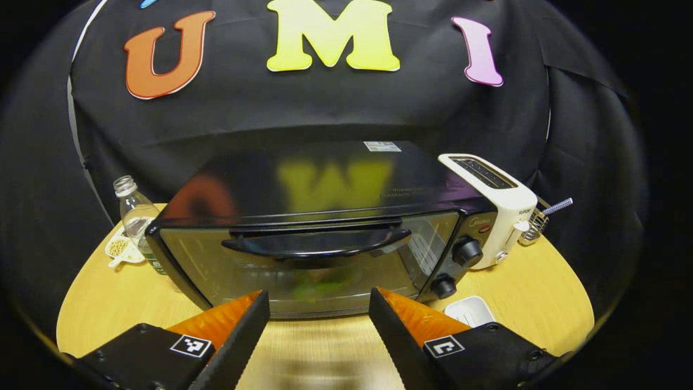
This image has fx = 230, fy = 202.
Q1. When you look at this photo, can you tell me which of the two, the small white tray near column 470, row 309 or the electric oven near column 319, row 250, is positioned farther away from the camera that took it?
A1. The small white tray.

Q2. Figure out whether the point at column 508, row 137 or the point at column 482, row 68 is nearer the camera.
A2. The nearer one is the point at column 482, row 68.

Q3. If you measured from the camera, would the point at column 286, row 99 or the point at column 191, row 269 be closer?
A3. The point at column 191, row 269 is in front.

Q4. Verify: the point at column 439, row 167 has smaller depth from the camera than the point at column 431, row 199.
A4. No

